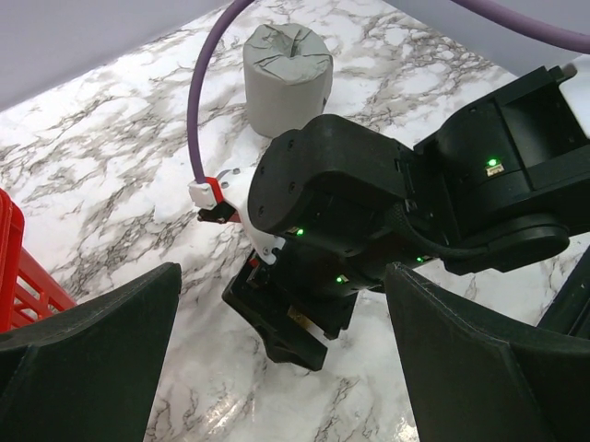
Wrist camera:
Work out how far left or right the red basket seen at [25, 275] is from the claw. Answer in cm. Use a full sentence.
The lateral shift required before the jaws line up with the red basket seen at [25, 275] is 15.4 centimetres left.
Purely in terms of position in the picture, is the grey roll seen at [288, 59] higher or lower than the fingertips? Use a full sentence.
In the picture, the grey roll seen at [288, 59] appears higher than the fingertips.
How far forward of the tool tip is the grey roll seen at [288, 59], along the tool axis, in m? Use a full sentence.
The fingertips would draw even with the grey roll seen at [288, 59] after a forward move of 0.338 metres.
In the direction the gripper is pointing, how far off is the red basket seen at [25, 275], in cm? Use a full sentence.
To be level with the red basket seen at [25, 275], the gripper must still advance 3.1 centimetres.
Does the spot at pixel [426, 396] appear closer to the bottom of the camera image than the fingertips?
Yes.
